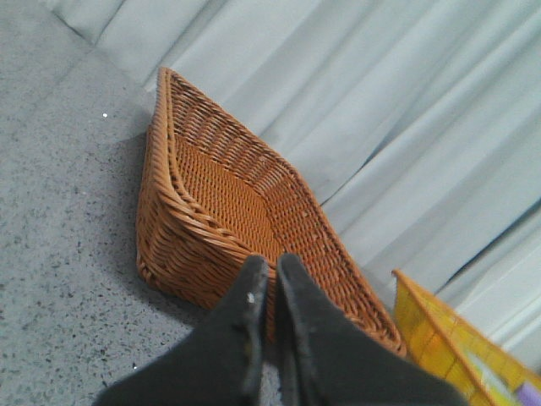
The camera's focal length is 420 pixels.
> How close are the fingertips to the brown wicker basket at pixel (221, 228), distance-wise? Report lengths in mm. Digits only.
116
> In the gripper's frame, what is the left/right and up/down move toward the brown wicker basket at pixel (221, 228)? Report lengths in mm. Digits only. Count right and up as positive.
-26, -30
